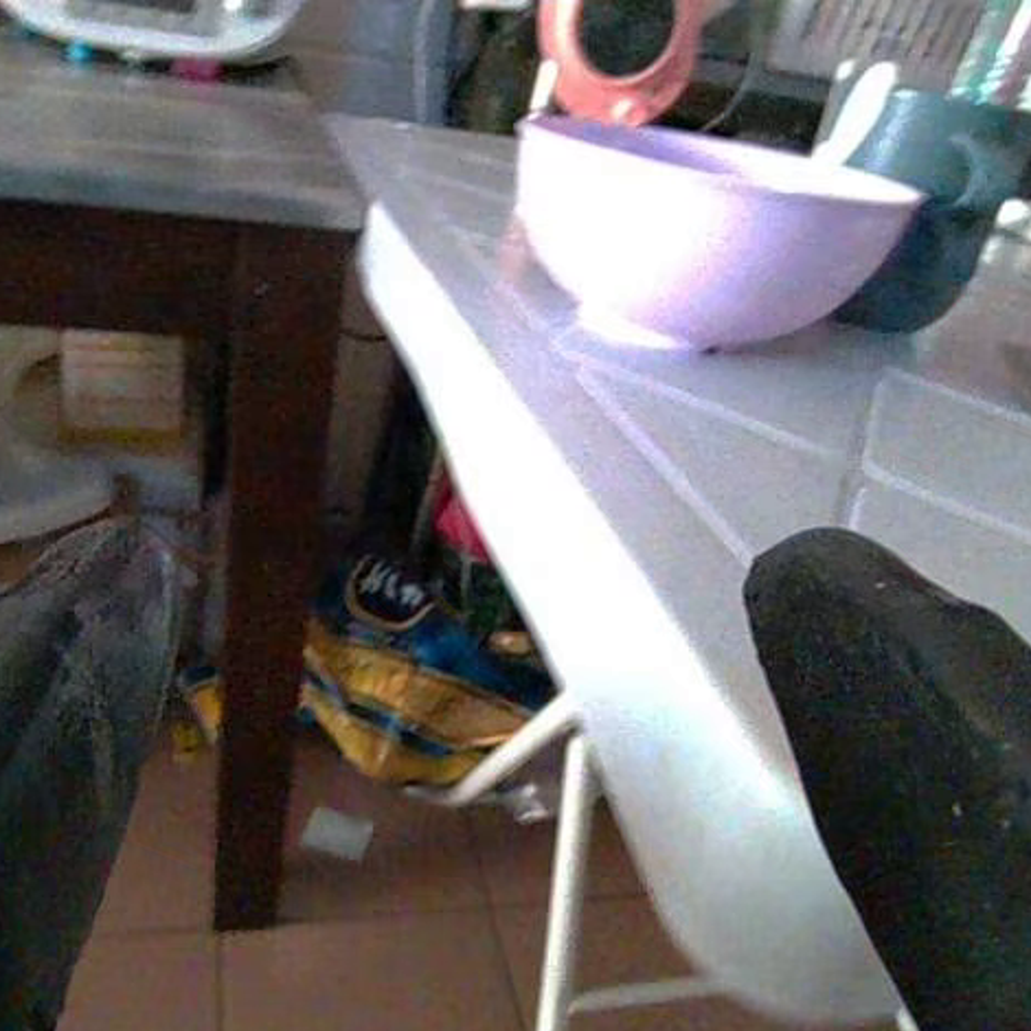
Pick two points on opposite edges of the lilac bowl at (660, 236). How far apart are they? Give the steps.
True size ≈ 12.4 cm
Edge pixels: (513, 208), (869, 277)
Size in pixels = √((869 − 513)² + (277 − 208)²) = 363 px
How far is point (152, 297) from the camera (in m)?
0.493
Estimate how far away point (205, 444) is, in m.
1.050
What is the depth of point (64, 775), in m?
0.070
